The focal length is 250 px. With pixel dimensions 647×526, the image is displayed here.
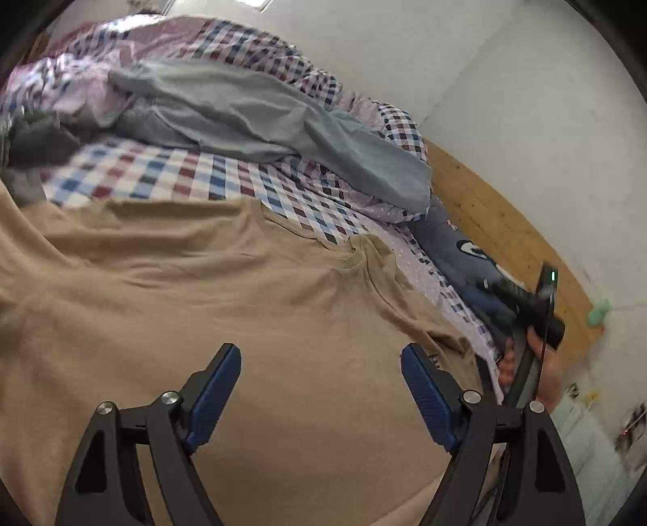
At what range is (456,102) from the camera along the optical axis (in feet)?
3.442

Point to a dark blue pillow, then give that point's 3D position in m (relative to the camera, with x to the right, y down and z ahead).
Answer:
(449, 247), at (0.454, -0.117, 0.775)

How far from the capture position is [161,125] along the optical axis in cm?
31.0

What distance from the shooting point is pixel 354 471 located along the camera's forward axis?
13.4 centimetres

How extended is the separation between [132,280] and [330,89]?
0.923 metres

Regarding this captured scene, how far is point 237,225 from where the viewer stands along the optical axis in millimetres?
276

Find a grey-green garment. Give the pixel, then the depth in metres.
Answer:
(242, 109), 0.455 metres

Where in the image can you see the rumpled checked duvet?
(251, 44)

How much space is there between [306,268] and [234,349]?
187 mm

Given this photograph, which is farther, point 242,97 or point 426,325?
point 242,97

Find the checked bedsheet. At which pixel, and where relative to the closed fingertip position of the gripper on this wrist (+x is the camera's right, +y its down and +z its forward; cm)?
[161,170], offset (-21.7, -18.7, 13.8)

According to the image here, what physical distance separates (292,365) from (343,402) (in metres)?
0.049

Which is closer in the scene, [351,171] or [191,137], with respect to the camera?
[191,137]

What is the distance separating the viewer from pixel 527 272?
73.4 cm

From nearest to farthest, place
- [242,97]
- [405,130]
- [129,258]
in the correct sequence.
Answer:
[129,258]
[242,97]
[405,130]

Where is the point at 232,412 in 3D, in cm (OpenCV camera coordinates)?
(-5.1, 7.7, 12.5)

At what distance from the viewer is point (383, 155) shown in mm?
692

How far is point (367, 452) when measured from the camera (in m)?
0.151

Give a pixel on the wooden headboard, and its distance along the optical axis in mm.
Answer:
[497,218], 858 mm

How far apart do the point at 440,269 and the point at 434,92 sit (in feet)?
4.069

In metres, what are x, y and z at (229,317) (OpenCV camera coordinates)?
(-0.069, 0.028, 0.182)

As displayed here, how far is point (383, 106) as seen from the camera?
2.536 ft
